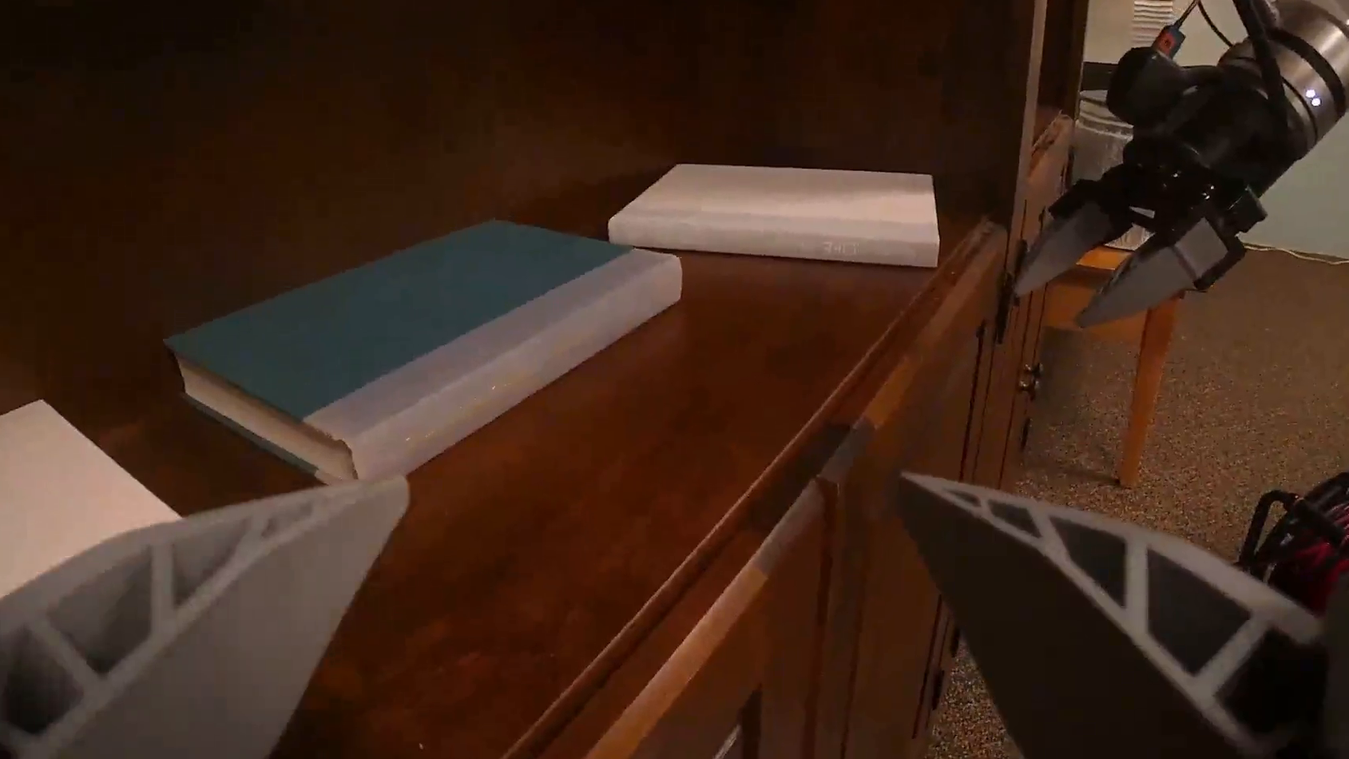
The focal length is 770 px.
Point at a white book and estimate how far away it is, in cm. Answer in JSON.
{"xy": [851, 216], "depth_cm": 57.3}
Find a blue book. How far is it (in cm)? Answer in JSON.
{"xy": [361, 371], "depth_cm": 34.5}
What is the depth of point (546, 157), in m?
0.60
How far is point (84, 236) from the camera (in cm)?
33.6
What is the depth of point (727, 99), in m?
0.78
